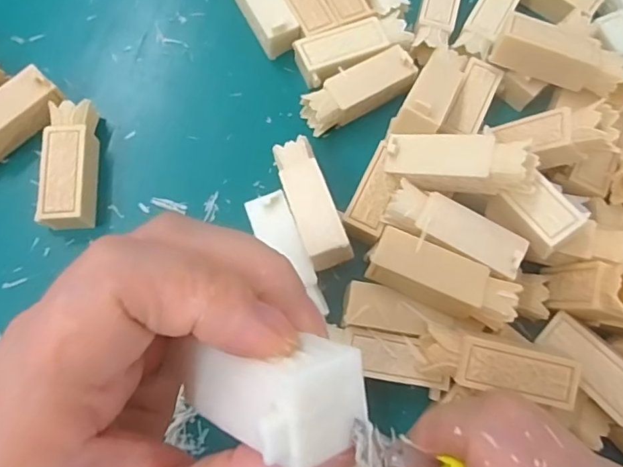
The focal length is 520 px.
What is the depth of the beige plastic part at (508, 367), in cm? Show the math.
Edge pixels: (419, 348), (579, 382)
Actual size: about 6.6 cm
Apparent size = sqrt((579 - 419)^2 + (382 - 348)^2) = 164 px
Depth = focal length * actual size / apparent size = 520 * 6.6 / 164 = 20.9 cm
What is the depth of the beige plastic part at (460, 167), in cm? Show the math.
Edge pixels: (384, 162), (535, 165)
Actual size: about 6.5 cm
Apparent size = sqrt((535 - 384)^2 + (165 - 162)^2) = 151 px
Depth = focal length * actual size / apparent size = 520 * 6.5 / 151 = 22.4 cm
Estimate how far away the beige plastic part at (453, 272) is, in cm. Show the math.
Edge pixels: (370, 250), (516, 313)
Actual size: about 6.8 cm
Apparent size = sqrt((516 - 370)^2 + (313 - 250)^2) = 159 px
Depth = focal length * actual size / apparent size = 520 * 6.8 / 159 = 22.2 cm
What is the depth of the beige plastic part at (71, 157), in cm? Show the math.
Edge pixels: (72, 102), (61, 230)
Actual size: about 6.3 cm
Apparent size = sqrt((72 - 61)^2 + (230 - 102)^2) = 128 px
Depth = focal length * actual size / apparent size = 520 * 6.3 / 128 = 25.6 cm
